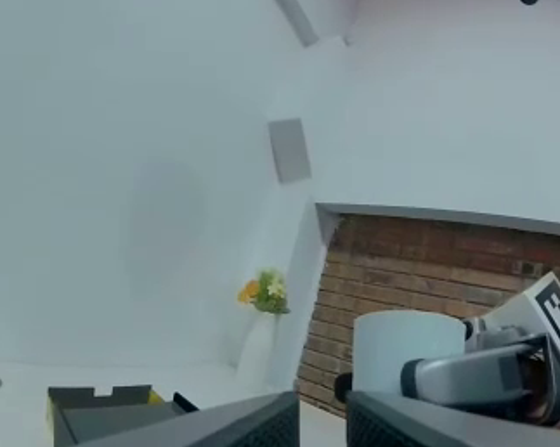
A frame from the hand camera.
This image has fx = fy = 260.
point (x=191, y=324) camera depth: 73 cm
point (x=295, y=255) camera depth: 87 cm
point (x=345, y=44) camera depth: 110 cm
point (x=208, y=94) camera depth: 76 cm
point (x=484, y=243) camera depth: 69 cm
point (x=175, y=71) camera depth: 67 cm
